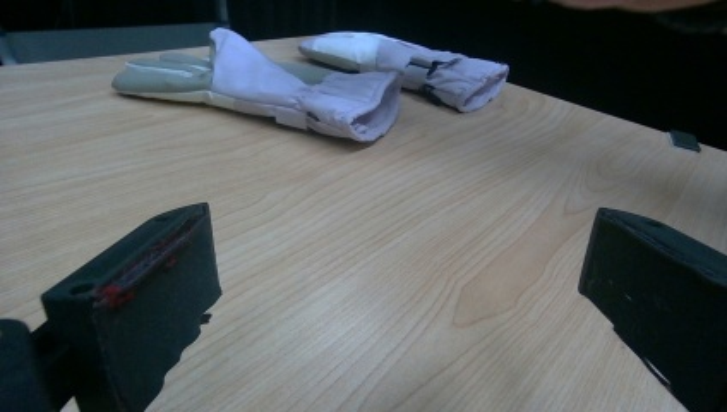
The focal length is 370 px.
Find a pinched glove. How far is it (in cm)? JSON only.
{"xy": [342, 105], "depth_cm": 27.0}
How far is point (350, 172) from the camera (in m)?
0.258
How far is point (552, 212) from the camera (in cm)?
24.1
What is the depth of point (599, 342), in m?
0.160
